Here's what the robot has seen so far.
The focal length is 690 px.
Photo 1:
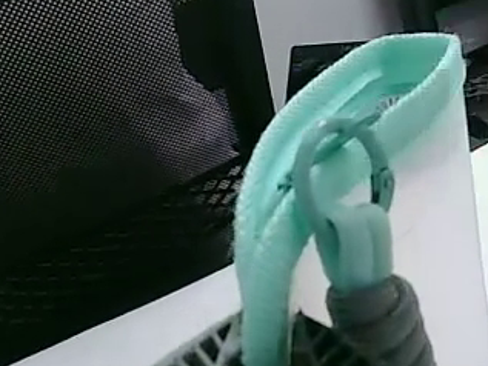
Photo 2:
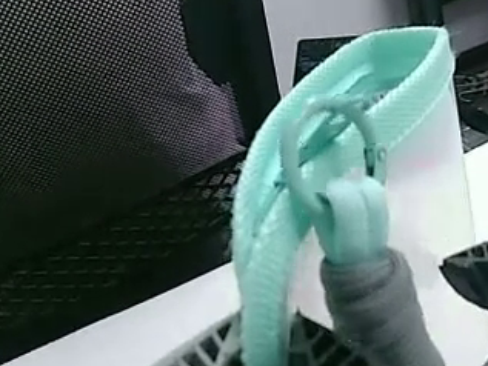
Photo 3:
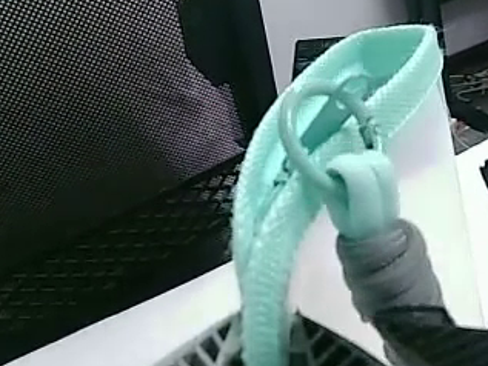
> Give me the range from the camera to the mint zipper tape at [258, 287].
0.116m.
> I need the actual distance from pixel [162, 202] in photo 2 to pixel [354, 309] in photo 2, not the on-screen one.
0.698m.
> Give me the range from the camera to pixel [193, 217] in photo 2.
0.802m.
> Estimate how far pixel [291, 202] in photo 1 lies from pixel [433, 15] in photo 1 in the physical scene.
2.491m.
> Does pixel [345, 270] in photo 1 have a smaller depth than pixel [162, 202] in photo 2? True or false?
True.
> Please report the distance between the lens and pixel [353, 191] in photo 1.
0.128m.
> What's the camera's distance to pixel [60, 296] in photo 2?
0.764m.
